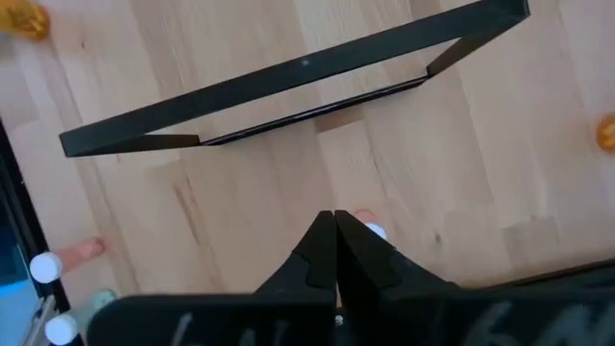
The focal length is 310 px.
Measured only along the gripper's pointing direction, how far away from the fingertips is the white bottle at pixel [67, 325] in cm? Answer: 12.8 cm
left or right of the gripper, the white bottle at pixel [67, 325]? Answer: left
How far in the gripper's pointing direction does the pink bottle at pixel [54, 263] lie beyond the fingertips in cm? Answer: 14.8 cm
In the tool frame, what's the up-or-down component of the offset to the white bottle at pixel [67, 325] from the tool axis in cm? Answer: down by 18.5 cm
Which horizontal and vertical shift centers the end effector on the pink bottle at pixel [54, 263] in cm? Answer: left by 25.0 cm, then down by 13.0 cm
